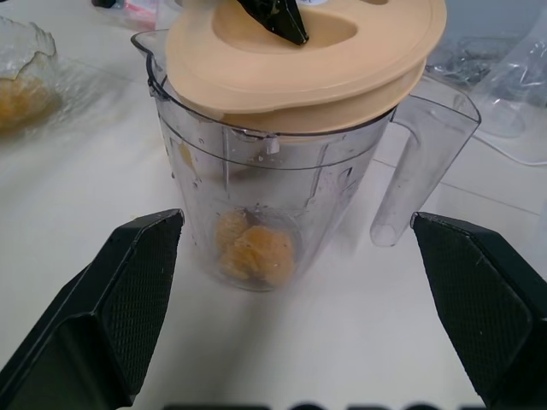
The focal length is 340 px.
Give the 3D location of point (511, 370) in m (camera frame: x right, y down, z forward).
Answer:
(0.044, 0.030, 0.060)

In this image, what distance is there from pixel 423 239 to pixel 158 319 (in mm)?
73

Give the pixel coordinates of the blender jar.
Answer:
(273, 179)

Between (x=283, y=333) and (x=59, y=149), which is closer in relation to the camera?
(x=283, y=333)

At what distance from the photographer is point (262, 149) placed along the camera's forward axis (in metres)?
0.135

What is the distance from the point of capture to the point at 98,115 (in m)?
0.405

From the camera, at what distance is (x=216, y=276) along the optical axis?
0.931 ft

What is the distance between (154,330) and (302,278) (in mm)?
223

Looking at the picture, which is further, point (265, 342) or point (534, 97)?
point (534, 97)

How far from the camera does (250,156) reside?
0.461 feet

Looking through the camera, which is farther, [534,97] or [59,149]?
[534,97]

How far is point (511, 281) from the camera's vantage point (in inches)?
2.45

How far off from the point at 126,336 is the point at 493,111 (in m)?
0.575

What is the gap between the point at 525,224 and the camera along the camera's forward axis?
1.197 ft

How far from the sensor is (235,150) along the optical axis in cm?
13.9

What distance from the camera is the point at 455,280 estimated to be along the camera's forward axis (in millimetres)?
77

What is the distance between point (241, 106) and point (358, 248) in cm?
22.5

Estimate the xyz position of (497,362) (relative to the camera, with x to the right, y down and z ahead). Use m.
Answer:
(0.043, 0.030, 0.063)
